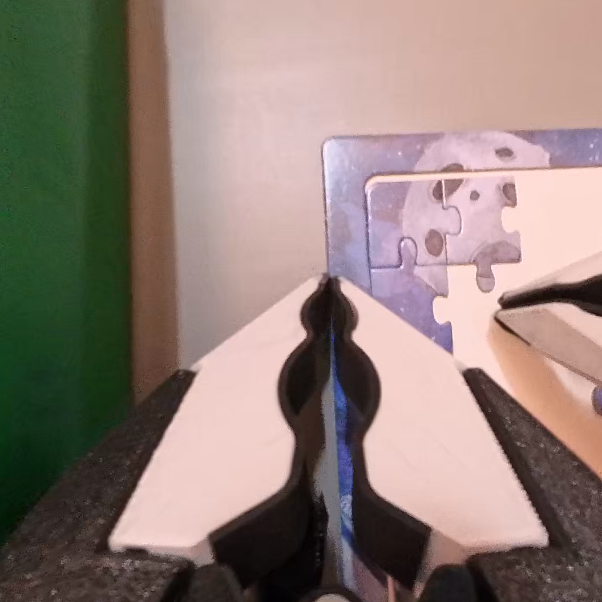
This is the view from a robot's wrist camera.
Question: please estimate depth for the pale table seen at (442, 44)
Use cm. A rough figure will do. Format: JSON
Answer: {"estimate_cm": 17}

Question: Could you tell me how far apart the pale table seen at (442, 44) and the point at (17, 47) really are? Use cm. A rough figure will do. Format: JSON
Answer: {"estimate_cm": 14}

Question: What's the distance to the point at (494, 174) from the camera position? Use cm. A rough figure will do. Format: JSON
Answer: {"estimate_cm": 16}

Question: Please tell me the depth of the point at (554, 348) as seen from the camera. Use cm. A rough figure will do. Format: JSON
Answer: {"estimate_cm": 12}

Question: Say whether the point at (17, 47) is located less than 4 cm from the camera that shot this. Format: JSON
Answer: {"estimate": false}

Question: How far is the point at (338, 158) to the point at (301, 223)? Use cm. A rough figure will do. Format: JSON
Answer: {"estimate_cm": 3}

